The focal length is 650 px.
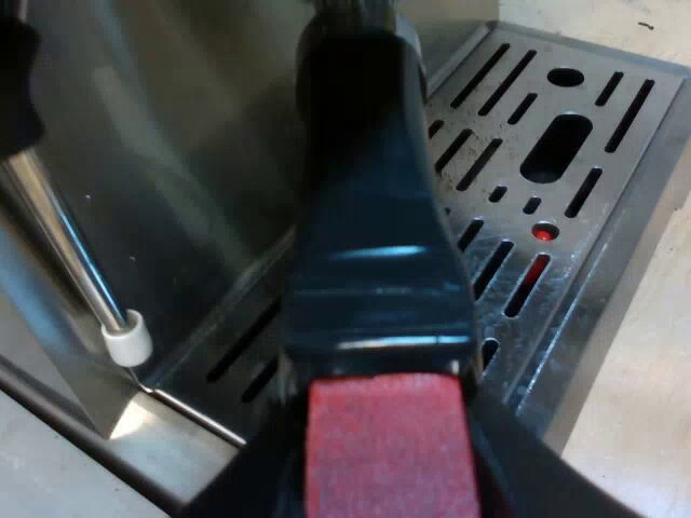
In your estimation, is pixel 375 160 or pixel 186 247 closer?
pixel 375 160

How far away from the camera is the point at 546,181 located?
1.007 ft

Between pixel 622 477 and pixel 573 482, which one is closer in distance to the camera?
pixel 573 482

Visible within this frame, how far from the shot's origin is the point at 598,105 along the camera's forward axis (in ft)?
1.145

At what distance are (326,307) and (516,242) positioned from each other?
205 millimetres

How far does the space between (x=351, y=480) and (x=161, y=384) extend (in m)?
0.176

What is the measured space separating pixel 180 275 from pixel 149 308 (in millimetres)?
16

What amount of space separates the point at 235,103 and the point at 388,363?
0.552ft

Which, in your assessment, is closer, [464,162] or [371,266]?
[371,266]

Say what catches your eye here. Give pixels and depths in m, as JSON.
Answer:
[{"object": "drip tray", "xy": [661, 183], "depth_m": 0.297}]

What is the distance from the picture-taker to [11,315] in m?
0.198

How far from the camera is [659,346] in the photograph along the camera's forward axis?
30.0 centimetres

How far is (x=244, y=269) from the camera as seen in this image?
26.6 centimetres

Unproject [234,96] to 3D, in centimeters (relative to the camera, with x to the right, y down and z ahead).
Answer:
(-4.1, -6.2, 22.5)

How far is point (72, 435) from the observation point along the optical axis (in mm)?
232

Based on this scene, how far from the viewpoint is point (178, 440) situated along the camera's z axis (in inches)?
8.80

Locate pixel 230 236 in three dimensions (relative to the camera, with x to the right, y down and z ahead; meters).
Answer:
(-0.047, -0.015, 0.250)

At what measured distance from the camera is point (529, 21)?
526mm
